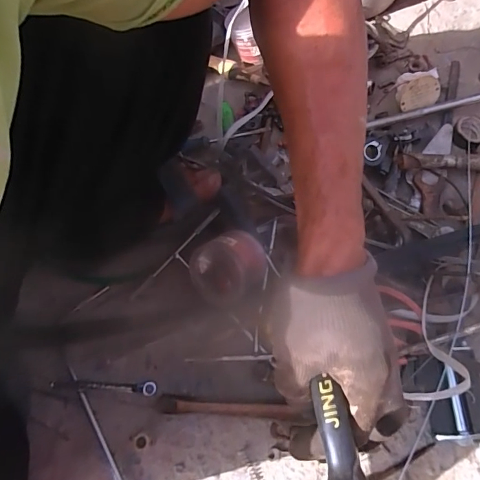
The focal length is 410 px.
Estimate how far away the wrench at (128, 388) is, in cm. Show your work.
Opposite edges: (50, 387), (158, 389)
Real size across the line of sight ≈ 14.3 cm
Size in the image = √((158 − 50)² + (389 − 387)²) = 108 px
Distance from the camera = focal length × real size ÷ size in the image = 410 × 14.3 ÷ 108 = 54.3 cm
